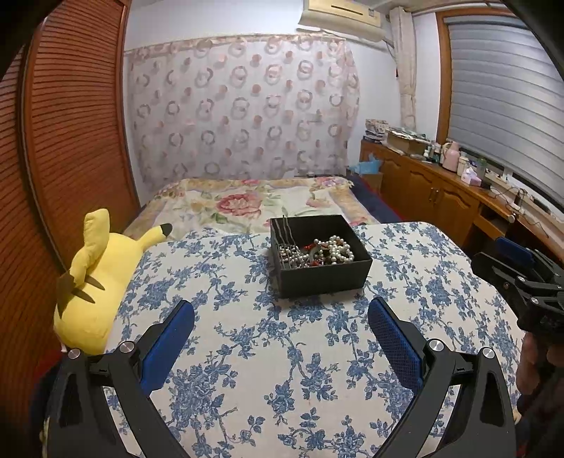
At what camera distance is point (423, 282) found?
1.023ft

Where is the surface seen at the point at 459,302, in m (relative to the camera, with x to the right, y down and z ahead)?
(0.303, 0.107, 0.266)

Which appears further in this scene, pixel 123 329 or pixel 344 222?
pixel 344 222

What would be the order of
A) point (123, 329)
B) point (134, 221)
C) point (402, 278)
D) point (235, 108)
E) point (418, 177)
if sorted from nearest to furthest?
1. point (123, 329)
2. point (402, 278)
3. point (134, 221)
4. point (418, 177)
5. point (235, 108)

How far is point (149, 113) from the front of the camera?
154.3 cm

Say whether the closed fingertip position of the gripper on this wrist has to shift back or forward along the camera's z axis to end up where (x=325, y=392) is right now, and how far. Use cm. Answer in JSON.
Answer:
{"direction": "forward", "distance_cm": 5.4}

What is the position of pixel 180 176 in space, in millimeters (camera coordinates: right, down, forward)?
(-1033, -645, 1979)

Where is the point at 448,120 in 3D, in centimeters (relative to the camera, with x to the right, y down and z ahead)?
(154.0, -110.0, 132.2)

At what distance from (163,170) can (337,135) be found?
6.009 ft

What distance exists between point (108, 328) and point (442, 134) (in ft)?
8.100

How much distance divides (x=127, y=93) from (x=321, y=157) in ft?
7.105

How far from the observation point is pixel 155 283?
30.9 cm

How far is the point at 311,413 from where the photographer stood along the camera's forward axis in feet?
0.543

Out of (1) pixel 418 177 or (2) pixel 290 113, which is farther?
(2) pixel 290 113

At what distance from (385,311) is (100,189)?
114.7cm

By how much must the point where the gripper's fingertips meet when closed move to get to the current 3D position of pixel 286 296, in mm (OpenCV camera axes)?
(7, 44, 164)

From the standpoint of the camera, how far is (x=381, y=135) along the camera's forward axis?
184.2 centimetres

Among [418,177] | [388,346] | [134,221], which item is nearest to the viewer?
[388,346]

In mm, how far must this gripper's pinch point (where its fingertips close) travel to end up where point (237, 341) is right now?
148

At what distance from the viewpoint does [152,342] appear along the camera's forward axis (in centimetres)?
6.8

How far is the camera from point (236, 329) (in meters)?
0.253

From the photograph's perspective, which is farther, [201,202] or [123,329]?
[201,202]

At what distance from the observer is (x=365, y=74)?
167.6 centimetres

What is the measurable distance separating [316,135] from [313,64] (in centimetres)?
77.1

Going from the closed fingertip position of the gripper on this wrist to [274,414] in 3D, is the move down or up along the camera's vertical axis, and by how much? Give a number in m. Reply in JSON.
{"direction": "down", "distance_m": 0.140}

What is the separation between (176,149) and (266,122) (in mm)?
920

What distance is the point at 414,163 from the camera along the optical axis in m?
1.433
